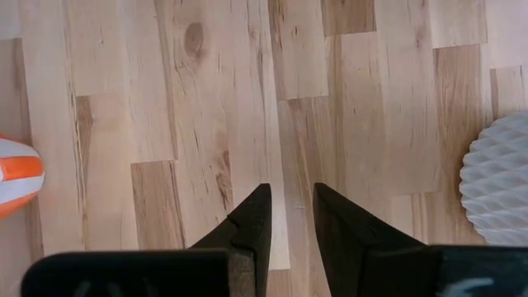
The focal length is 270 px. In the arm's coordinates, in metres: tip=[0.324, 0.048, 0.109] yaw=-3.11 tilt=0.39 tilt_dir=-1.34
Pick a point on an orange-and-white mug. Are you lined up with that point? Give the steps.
Orange-and-white mug: pixel (21, 163)
Where the gripper would land: (293, 174)
Error right in the picture ~ -0.176 m
Error up in the picture ~ 0.011 m
Picture right, in the arm's axes = (cos(yaw), sin(yaw)) = (cos(-3.11), sin(-3.11)) = (-1.000, -0.032)
Picture up, in the arm's axes = (-sin(yaw), cos(yaw)) = (0.032, -1.000)
Move = error right * picture right + error up * picture up = -0.176 * (-1.000, -0.032) + 0.011 * (0.032, -1.000) = (0.176, -0.005) m
Goal = tip + move = (0.324, 0.048) + (0.176, -0.005) = (0.500, 0.043) m
Length of the move = sqrt(0.176**2 + (-0.005)**2) = 0.176 m
Lined up (within 0.02 m)? 0.176 >= 0.02, so no
